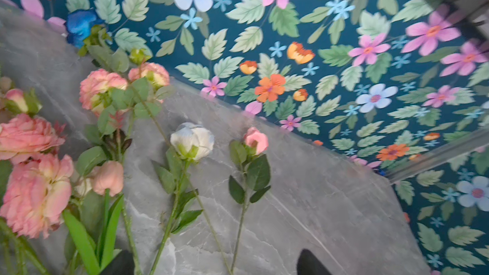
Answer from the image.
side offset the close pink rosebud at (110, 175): left by 5.2 in
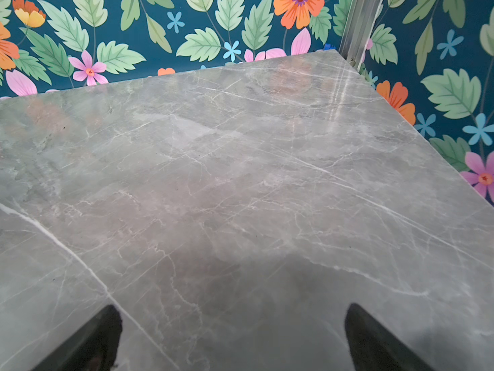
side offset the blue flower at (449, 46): right by 10.7 in
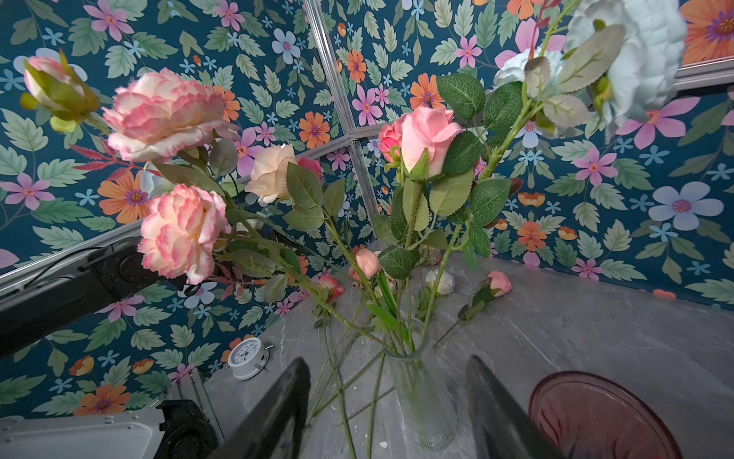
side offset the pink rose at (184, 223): left by 5.3 in
